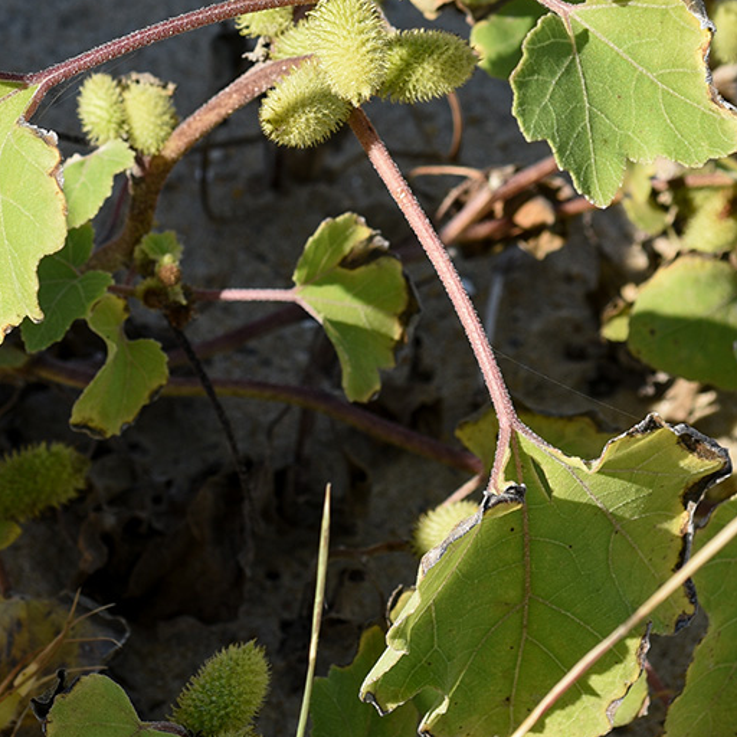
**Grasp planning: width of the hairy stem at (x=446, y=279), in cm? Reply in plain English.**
My estimate is 0.3 cm.

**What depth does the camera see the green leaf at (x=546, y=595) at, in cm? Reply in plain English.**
Looks like 37.1 cm.

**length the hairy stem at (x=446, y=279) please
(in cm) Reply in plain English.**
Around 7.3 cm long.

